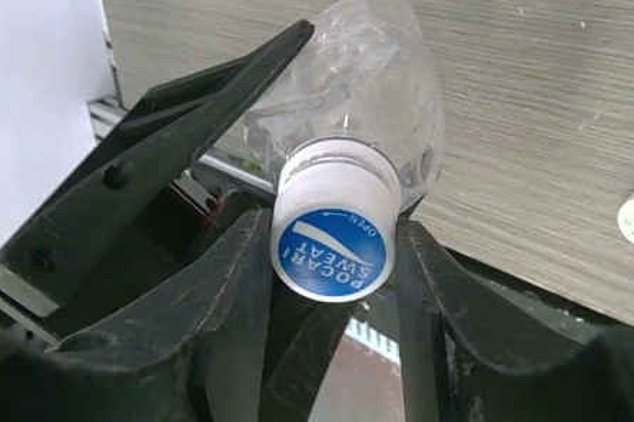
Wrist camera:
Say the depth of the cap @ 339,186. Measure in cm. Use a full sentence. Measured from the camera, the cap @ 339,186 is 13.8 cm away.
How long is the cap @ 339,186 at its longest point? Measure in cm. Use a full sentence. A ruler laid along the cap @ 339,186 would read about 3.9 cm.
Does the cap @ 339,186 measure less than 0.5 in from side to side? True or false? False
